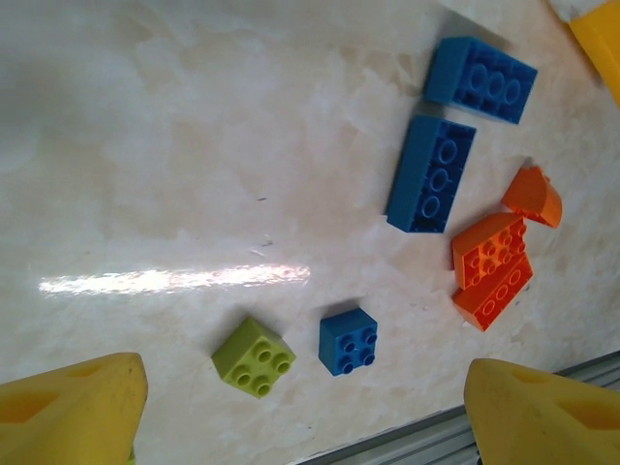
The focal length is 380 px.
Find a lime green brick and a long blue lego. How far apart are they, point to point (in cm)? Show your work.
Lime green brick: pixel (255, 356), depth ≈ 19.7 cm
Long blue lego: pixel (438, 144), depth ≈ 20.7 cm
Difference in the image plane ≈ 14.9 cm
Depth difference = 20.7 - 19.7 = 1.0 cm
Total distance = √(difference in the image plane² + depth difference²) = √(14.9² + 1.0²) = 14.9 cm
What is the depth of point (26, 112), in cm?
13.3
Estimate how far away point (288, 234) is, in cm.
20.6
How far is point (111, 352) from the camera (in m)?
0.181
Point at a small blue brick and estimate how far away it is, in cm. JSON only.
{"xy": [475, 77], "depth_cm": 20.5}
